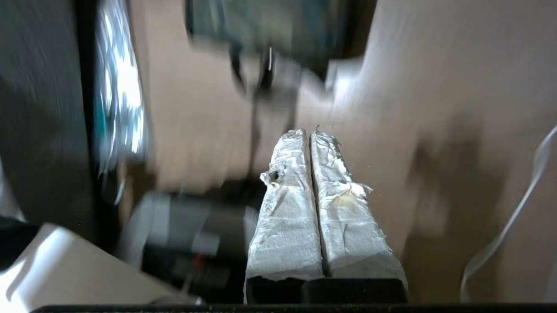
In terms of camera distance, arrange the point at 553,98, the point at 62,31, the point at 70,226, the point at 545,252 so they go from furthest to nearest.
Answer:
1. the point at 70,226
2. the point at 62,31
3. the point at 545,252
4. the point at 553,98

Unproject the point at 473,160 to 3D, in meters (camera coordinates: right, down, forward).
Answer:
(0.406, 0.008, 0.598)

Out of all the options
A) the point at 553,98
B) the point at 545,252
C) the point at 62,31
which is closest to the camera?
the point at 553,98

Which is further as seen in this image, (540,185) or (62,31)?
(62,31)

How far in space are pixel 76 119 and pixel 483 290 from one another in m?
1.090

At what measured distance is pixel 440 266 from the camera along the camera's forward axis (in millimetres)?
682

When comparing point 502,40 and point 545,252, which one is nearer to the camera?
point 502,40

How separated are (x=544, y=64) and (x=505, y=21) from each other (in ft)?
0.343

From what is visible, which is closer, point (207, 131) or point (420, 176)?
point (420, 176)

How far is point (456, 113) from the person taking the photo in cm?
58.9

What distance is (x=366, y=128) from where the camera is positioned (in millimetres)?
658

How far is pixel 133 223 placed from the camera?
2.070ft

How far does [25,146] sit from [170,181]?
35.5 cm

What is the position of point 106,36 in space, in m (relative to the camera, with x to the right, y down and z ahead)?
(-0.471, -0.328, 0.801)

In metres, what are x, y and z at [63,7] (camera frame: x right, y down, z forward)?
(-0.518, -0.360, 0.704)

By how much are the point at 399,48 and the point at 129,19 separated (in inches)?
27.45

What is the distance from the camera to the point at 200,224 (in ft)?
1.844

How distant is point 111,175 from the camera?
90.2cm

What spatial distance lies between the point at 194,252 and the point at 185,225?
60 millimetres

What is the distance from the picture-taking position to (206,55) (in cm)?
75.2

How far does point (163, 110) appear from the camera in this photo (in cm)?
84.1

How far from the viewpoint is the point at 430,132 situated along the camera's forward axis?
614 millimetres

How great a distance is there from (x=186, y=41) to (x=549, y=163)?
851 mm
